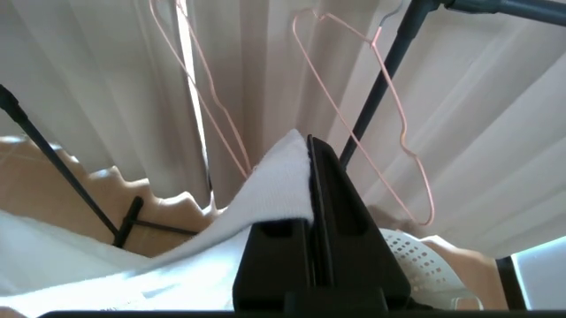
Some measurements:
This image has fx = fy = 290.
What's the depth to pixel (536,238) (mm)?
~1030 mm

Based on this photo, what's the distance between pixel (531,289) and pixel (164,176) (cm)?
~145.1 cm

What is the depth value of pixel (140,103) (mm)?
~852 mm

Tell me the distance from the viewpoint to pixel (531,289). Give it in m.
~1.009 m

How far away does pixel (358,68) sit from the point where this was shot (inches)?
~26.9 in

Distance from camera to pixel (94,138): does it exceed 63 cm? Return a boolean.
true

